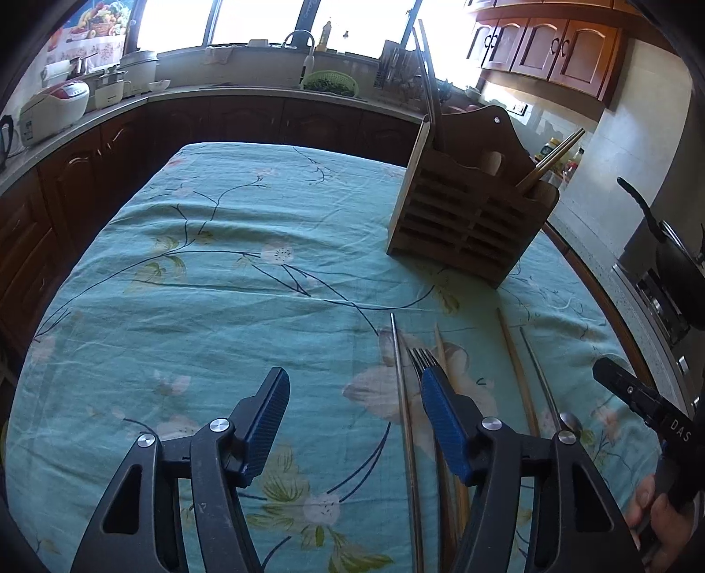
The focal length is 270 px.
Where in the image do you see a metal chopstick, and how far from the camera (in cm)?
(403, 397), 19.1 cm
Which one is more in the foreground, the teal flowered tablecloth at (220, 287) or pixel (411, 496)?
pixel (411, 496)
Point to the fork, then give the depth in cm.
(421, 359), 21.9 cm
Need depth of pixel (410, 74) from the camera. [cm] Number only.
125.9
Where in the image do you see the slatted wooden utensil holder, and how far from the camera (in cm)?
(472, 221), 25.8 cm
